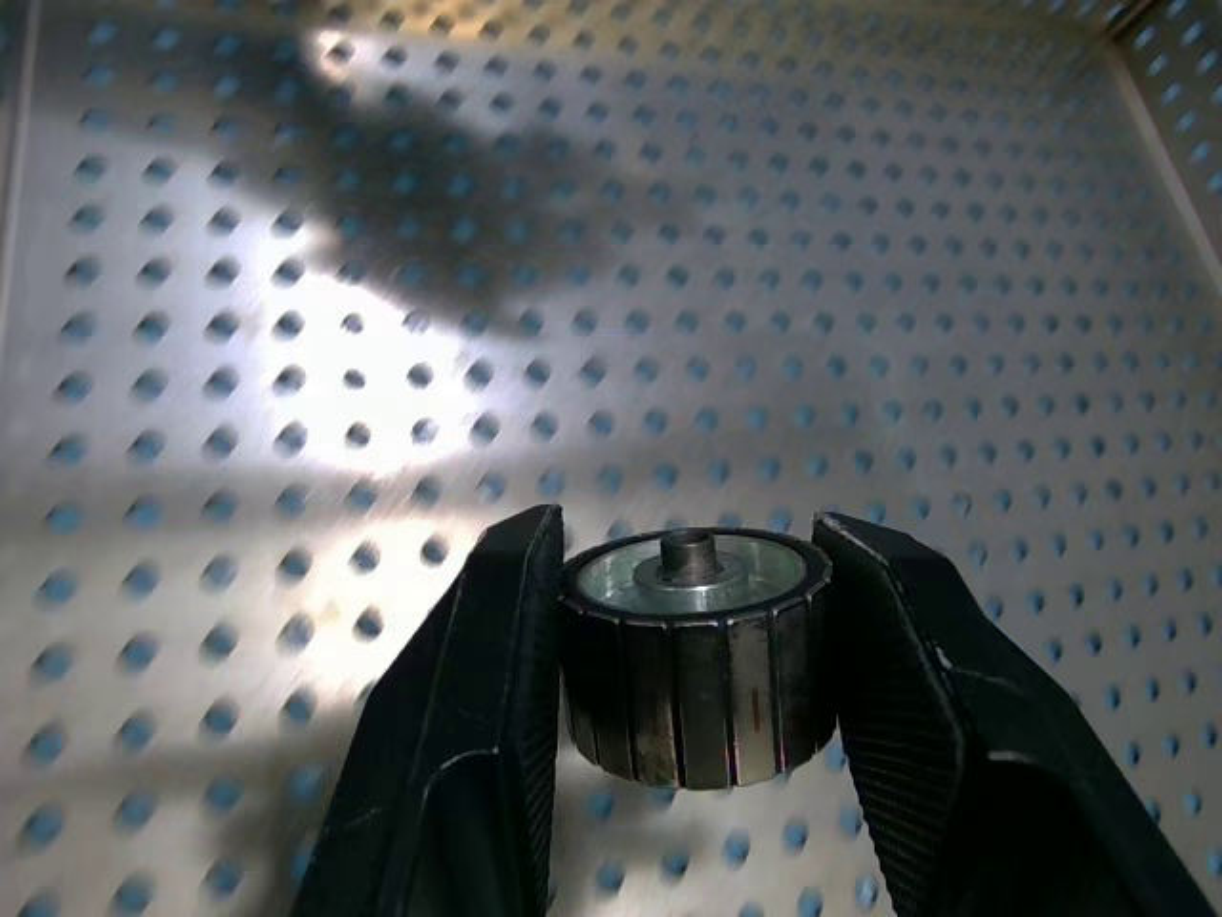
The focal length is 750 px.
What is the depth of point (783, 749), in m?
0.078
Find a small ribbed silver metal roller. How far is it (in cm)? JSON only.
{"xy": [692, 656], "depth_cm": 7.5}
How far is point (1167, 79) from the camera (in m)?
0.300
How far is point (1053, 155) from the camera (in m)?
0.287
